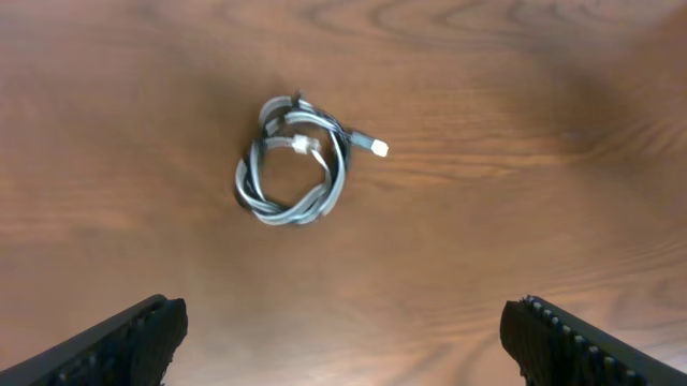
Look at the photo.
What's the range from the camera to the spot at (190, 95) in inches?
15.0 inches.
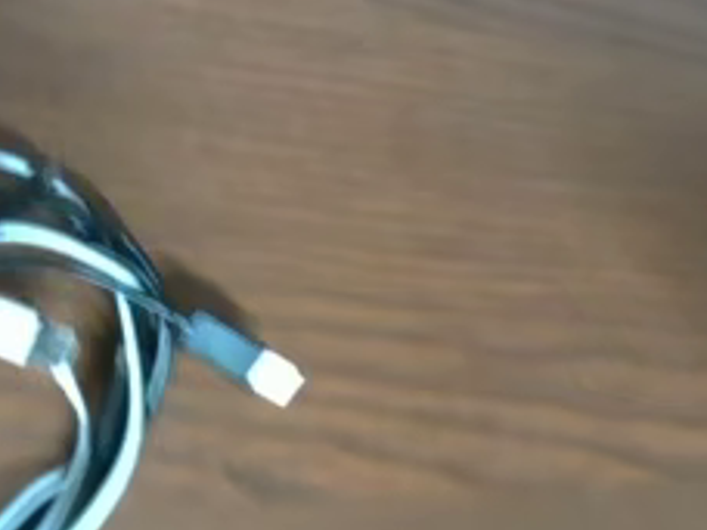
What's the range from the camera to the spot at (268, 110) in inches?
15.1 inches.
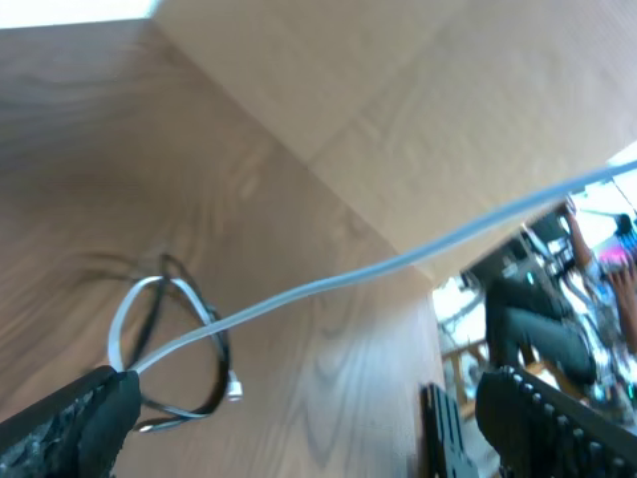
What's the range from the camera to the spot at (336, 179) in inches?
35.8 inches.
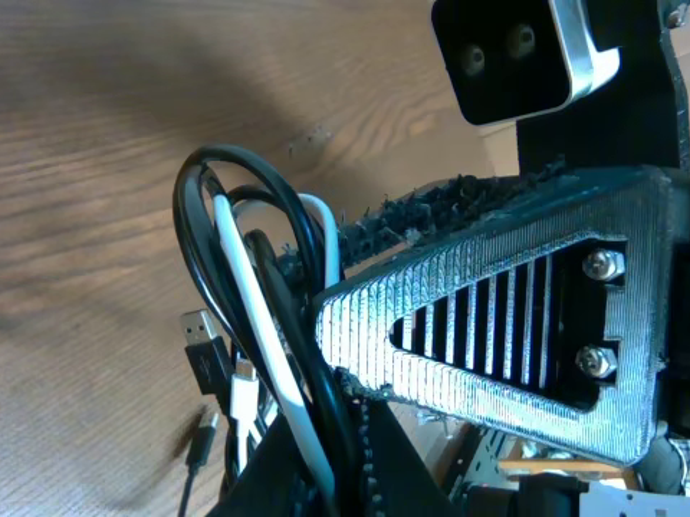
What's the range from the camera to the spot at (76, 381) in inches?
11.5 inches.
